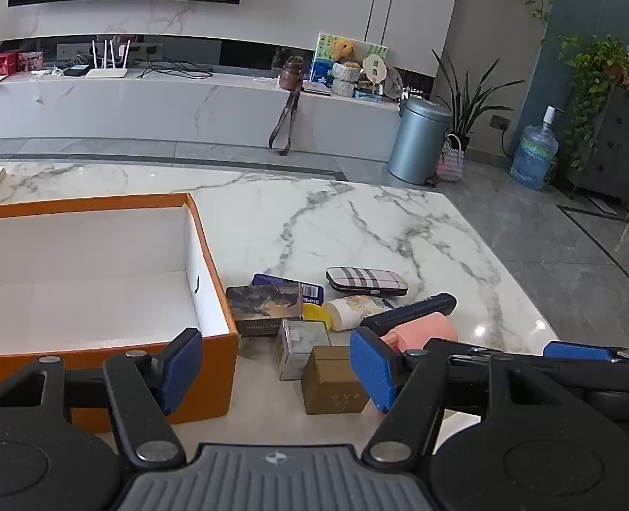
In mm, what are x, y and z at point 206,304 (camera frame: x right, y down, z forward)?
(-97, 45, 349)

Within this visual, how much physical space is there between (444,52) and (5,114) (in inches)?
94.12

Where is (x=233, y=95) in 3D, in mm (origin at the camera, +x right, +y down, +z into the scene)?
(-360, -732, 1692)

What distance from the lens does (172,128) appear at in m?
1.707

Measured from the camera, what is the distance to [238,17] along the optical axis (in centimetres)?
167.3

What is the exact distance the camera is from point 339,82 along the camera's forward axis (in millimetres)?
1875

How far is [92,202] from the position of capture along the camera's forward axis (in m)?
0.384

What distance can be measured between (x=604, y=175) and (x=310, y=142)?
93.46 inches

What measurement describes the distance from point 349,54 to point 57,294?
6.036ft

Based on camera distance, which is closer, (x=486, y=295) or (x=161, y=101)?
(x=486, y=295)

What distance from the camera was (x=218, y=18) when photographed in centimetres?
165.7

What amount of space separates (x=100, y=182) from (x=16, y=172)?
0.191m

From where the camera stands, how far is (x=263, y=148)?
1879 millimetres

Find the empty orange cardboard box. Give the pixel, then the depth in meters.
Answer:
[61, 279], 0.409 meters

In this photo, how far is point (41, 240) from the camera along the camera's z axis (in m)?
0.378

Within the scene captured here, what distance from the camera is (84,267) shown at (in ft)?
1.370

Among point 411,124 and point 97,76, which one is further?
point 411,124

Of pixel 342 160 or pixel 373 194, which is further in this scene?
pixel 342 160
